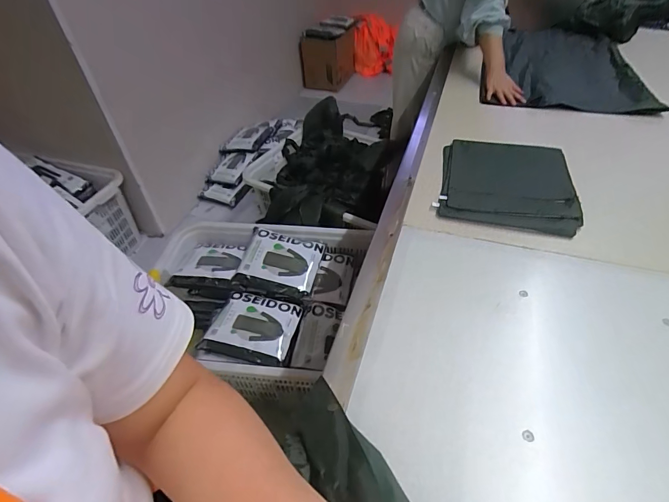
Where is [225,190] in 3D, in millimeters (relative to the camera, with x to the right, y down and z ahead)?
(-584, -327, 2065)

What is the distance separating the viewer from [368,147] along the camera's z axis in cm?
175.4

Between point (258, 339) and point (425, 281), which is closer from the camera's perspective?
point (425, 281)

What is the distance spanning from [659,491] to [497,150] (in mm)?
788

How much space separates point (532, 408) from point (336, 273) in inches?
34.80

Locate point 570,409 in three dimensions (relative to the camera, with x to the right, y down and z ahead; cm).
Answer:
(32.0, 21.5, 49.8)

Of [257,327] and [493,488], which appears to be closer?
[493,488]

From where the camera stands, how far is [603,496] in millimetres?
432

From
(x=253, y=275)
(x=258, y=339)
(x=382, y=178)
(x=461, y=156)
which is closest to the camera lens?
(x=461, y=156)

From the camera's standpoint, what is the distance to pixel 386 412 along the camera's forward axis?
20.25 inches

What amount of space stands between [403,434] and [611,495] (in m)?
0.248

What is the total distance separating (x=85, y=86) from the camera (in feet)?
4.568

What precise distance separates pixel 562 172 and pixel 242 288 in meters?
0.985

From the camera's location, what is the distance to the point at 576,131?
1144 millimetres

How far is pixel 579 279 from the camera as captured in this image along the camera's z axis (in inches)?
25.64

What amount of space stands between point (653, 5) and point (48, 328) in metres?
2.458

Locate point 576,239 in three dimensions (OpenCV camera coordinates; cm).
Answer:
(47.6, -2.2, 72.2)

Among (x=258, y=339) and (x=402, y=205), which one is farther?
(x=258, y=339)

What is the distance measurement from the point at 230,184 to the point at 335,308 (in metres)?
1.122

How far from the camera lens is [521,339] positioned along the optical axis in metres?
0.578

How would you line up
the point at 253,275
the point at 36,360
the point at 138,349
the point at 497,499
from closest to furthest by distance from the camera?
the point at 36,360 < the point at 138,349 < the point at 497,499 < the point at 253,275

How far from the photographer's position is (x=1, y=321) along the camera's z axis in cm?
16.4

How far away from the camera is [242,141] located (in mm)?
2173
